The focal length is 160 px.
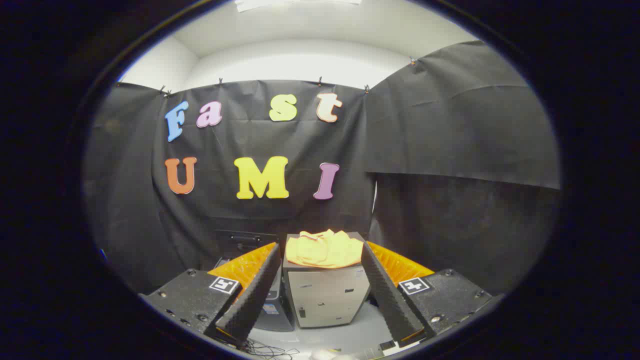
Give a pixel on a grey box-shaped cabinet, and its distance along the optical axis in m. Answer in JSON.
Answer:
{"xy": [325, 295], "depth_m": 0.541}

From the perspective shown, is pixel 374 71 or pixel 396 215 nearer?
pixel 396 215

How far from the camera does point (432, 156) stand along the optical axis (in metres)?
0.575

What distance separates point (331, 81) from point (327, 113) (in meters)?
0.364

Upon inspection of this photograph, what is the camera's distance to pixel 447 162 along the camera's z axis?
499 mm

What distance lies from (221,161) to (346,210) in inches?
38.31

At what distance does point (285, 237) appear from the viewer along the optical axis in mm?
1105

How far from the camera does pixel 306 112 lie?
103.3cm

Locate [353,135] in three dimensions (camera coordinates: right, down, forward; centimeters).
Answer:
(21.0, -38.4, 112.5)

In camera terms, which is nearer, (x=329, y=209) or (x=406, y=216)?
(x=406, y=216)

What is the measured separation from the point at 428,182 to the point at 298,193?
805 millimetres

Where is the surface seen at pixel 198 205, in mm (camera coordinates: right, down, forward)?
(-941, 208, 915)

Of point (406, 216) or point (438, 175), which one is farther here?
point (406, 216)

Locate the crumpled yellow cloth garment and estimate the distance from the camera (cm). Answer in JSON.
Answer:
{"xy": [323, 249], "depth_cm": 59.9}

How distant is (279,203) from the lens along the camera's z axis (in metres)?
1.057

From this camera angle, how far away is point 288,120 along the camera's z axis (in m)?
1.011

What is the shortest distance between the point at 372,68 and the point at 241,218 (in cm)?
182.2

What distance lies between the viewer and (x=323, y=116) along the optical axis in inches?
41.85

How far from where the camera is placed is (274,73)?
3.062ft
